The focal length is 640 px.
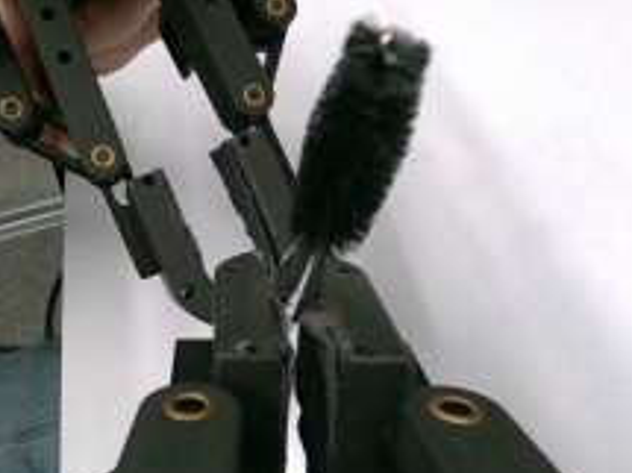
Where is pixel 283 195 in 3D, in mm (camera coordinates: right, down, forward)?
(-9, -10, 162)

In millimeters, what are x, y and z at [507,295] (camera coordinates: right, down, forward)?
(71, 22, 253)

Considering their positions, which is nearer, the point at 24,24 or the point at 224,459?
the point at 224,459

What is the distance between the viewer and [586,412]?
220 millimetres

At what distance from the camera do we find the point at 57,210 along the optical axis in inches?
48.37

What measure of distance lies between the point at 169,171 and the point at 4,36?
0.187m

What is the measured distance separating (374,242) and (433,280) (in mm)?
31

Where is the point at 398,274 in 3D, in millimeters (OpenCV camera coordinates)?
(32, 16, 266)

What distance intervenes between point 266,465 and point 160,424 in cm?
1.8

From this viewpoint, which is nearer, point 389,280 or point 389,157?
point 389,157

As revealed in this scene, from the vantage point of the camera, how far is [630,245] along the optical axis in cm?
26.0

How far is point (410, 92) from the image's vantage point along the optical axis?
2.81 inches

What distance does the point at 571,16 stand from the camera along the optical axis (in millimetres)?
360

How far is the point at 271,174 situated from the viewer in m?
0.161

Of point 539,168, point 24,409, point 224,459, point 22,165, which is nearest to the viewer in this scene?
point 224,459

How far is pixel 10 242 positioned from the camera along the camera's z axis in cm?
119.2

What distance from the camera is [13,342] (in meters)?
1.036

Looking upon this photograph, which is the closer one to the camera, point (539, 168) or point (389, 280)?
point (389, 280)

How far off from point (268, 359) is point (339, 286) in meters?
0.022

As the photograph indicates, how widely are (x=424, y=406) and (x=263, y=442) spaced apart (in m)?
0.020

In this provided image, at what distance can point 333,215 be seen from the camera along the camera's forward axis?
0.083 m

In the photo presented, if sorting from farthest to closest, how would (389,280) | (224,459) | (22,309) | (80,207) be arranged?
(22,309) → (80,207) → (389,280) → (224,459)

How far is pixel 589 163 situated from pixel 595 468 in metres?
0.135
